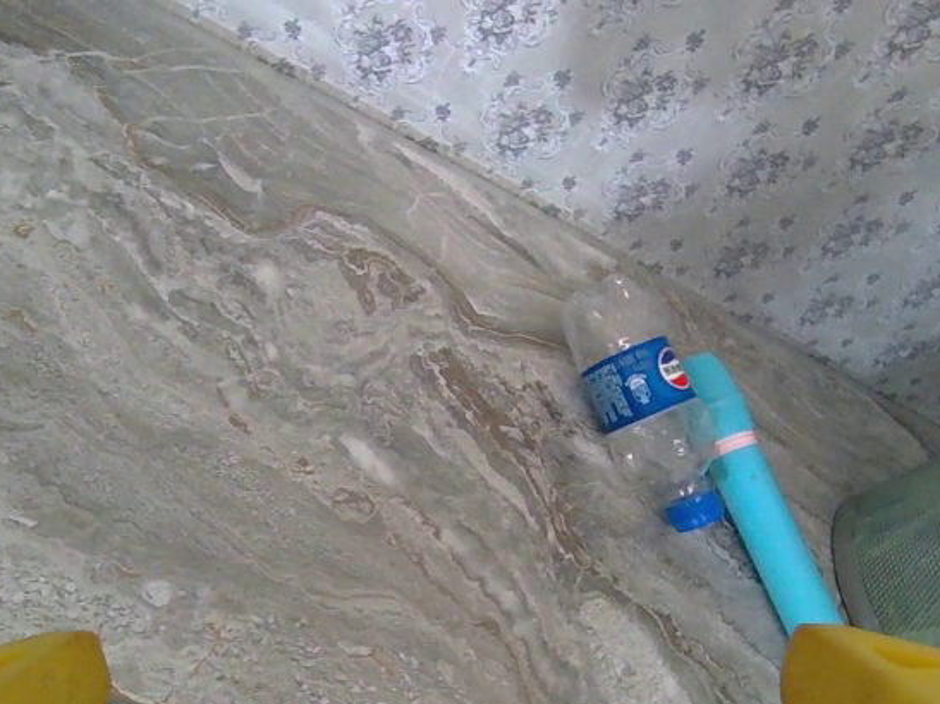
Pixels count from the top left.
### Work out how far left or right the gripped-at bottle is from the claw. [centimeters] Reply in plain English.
Roughly 12.5 centimetres to the right for the gripped-at bottle.

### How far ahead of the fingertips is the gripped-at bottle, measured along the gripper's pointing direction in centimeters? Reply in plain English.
Estimated 27.8 centimetres.

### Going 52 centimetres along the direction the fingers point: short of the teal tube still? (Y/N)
N

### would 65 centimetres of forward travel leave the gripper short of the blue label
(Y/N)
N

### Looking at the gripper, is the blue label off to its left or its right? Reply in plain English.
Right.

